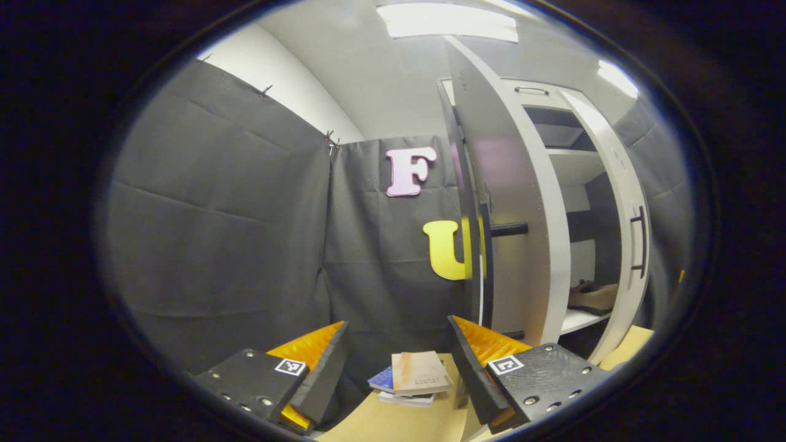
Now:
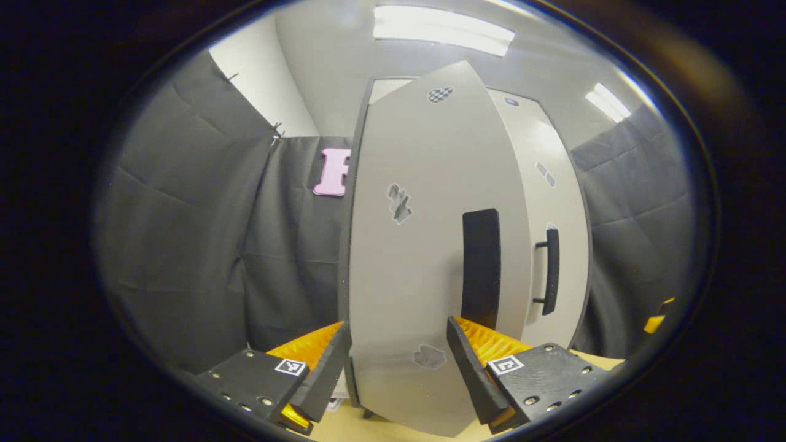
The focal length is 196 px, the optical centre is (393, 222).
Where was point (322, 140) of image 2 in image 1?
[381, 143]
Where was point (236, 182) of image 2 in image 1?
[305, 193]
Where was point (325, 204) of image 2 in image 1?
[402, 205]
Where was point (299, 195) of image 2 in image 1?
[373, 199]
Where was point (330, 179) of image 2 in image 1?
[401, 180]
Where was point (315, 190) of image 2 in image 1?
[389, 192]
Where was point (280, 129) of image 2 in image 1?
[334, 136]
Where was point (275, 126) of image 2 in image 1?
[327, 135]
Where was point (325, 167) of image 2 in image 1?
[393, 168]
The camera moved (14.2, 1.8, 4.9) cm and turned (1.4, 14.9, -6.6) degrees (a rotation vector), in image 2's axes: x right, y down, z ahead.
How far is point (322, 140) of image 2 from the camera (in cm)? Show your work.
In image 1: (381, 143)
Lens distortion: too large to triangulate
Estimated depth ≈ 108.3 cm
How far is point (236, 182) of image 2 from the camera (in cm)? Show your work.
In image 1: (305, 193)
Lens distortion: too large to triangulate
Estimated depth ≈ 74.6 cm
